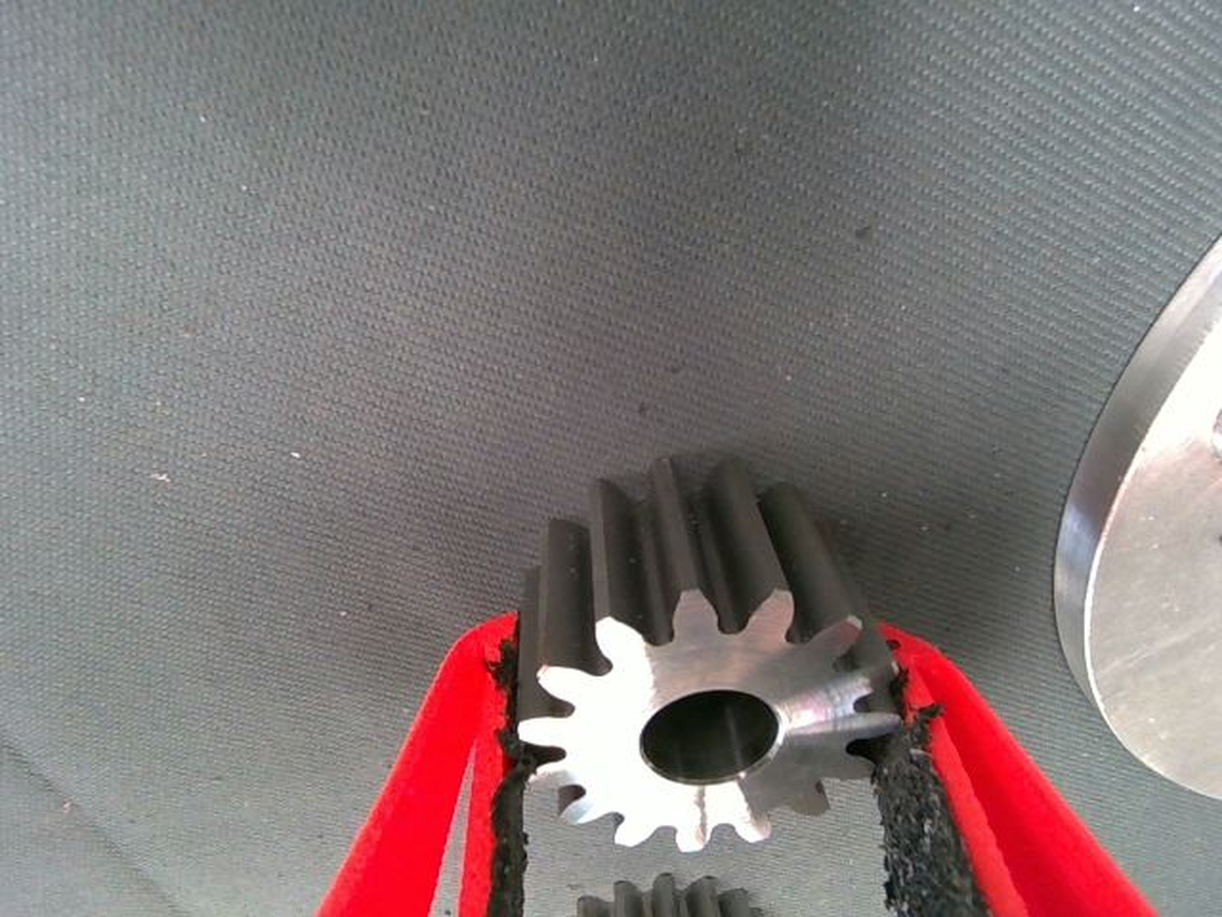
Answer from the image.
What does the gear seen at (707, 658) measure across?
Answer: 1.4 inches.
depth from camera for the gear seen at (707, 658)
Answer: 2.8 inches.
